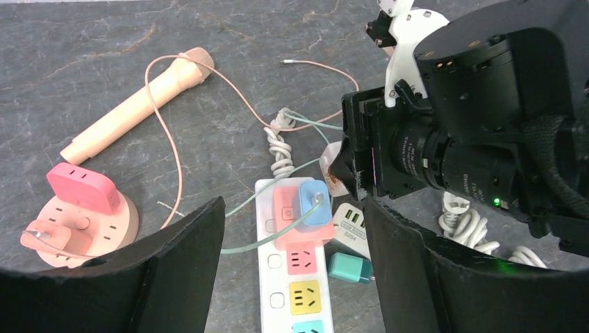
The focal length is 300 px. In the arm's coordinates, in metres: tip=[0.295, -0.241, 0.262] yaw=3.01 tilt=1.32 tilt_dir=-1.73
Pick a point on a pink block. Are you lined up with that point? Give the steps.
Pink block: pixel (83, 187)
Going straight down, the gripper lands at: (273, 263)
Gap right in the picture: about -0.200 m
Gap up in the picture: about 0.066 m
Picture right, in the arm's axes = (cos(yaw), sin(yaw)) = (cos(3.01), sin(3.01)) = (-0.991, 0.131)
Picture up, in the arm's axes = (-sin(yaw), cos(yaw)) = (-0.131, -0.991)
Move = gap right * picture right + gap up * picture up = -0.200 * (-0.991, 0.131) + 0.066 * (-0.131, -0.991) = (0.190, -0.092) m
Goal = tip + move = (0.295, -0.241) + (0.190, -0.092) = (0.485, -0.333) m
Distance to move = sqrt(0.190^2 + (-0.092)^2) = 0.211 m
Lined up (within 0.02 m)? 0.211 >= 0.02, so no
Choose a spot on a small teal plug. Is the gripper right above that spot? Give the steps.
Small teal plug: pixel (350, 268)
Going straight down, the gripper lands at: (273, 263)
Gap right in the picture: about 0.087 m
Gap up in the picture: about -0.006 m
Picture right, in the arm's axes = (cos(yaw), sin(yaw)) = (cos(3.01), sin(3.01)) = (-0.991, 0.131)
Picture up, in the arm's axes = (-sin(yaw), cos(yaw)) = (-0.131, -0.991)
Move = gap right * picture right + gap up * picture up = 0.087 * (-0.991, 0.131) + (-0.006) * (-0.131, -0.991) = (-0.085, 0.017) m
Goal = tip + move = (0.295, -0.241) + (-0.085, 0.017) = (0.210, -0.224) m
Distance to move = sqrt((-0.085)^2 + 0.017^2) = 0.087 m
Lined up (within 0.02 m)? 0.087 >= 0.02, so no
